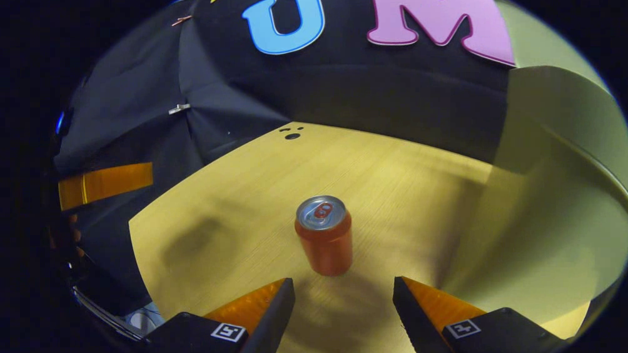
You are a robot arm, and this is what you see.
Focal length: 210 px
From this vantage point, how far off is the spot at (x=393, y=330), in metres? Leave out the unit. 0.153
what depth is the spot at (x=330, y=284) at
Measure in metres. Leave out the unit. 0.229
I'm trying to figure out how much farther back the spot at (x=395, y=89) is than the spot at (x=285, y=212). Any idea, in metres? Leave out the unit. 0.066
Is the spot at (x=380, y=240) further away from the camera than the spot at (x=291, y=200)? No.
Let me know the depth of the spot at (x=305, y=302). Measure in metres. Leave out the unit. 0.210
